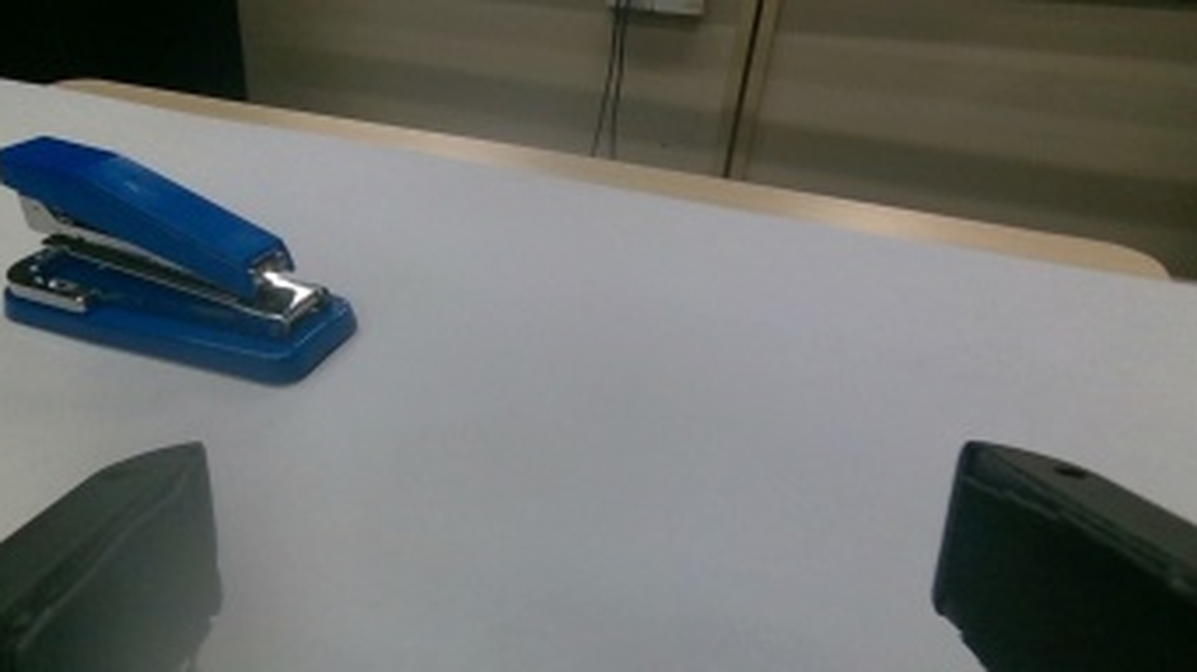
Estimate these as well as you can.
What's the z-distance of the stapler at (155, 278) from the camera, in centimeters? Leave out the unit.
26.9
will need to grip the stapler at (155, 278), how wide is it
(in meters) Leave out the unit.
0.058
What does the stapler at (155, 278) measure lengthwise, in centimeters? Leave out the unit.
12.6
